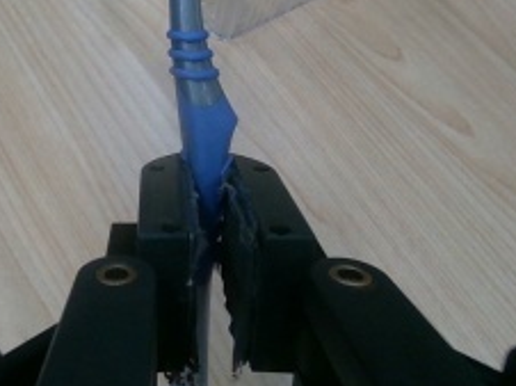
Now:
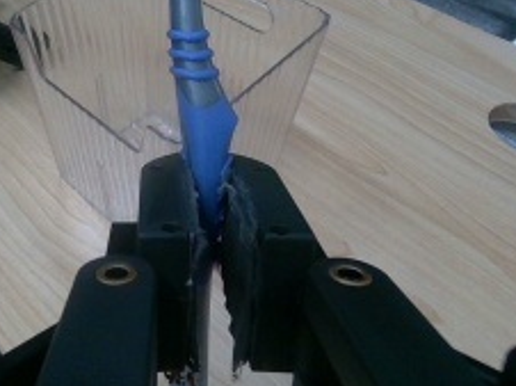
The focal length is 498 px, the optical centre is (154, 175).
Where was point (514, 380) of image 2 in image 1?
on the gripper
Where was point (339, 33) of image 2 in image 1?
out of view
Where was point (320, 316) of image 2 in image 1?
on the gripper
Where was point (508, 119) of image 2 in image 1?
out of view
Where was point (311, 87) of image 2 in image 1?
out of view
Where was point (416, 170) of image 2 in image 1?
out of view
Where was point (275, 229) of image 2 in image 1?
on the gripper
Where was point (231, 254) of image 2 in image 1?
on the gripper
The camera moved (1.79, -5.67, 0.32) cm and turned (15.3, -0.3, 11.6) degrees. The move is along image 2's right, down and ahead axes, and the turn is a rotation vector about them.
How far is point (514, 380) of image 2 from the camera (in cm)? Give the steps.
Same point in image 1: it moves with the camera, so can't triangulate
Estimated depth ~ 5.5 cm
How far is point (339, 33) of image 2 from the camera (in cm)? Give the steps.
Same point in image 1: out of view, so can't triangulate
Estimated depth ~ 38.9 cm
